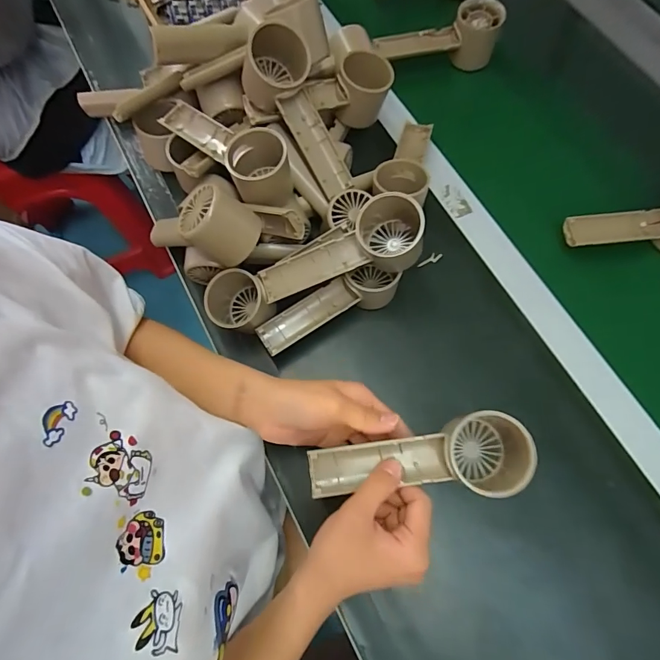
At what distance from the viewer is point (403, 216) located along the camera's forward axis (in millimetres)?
402

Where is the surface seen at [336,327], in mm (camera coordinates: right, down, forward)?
(7, -2, 443)

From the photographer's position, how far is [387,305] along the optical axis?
1.446ft

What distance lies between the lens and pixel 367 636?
34.3 centimetres

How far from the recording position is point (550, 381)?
0.403 meters

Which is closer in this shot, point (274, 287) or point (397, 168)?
point (274, 287)

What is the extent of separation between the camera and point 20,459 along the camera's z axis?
0.176 metres

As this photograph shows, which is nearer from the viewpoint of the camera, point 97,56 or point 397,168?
point 397,168

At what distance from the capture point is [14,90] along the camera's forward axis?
733 millimetres

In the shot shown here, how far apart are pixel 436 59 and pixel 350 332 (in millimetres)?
389

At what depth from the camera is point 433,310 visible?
0.437 metres

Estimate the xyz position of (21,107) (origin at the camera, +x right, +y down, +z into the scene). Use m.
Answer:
(-0.557, -0.400, 0.747)

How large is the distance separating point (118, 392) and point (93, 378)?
1.7cm

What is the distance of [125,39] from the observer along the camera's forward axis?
1.959ft

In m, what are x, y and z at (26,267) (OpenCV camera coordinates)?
(-0.188, -0.038, 0.253)

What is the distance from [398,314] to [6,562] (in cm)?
36.3

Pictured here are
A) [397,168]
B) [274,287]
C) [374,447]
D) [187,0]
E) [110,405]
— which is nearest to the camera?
[110,405]

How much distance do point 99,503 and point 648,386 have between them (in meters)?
0.729

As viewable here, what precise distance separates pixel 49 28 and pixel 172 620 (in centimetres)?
102.4

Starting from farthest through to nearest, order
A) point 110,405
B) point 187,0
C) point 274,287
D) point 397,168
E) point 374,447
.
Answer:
point 187,0
point 397,168
point 274,287
point 374,447
point 110,405

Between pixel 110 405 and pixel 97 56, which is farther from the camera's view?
pixel 97 56

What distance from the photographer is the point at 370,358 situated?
0.438m

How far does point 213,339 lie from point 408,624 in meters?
0.326
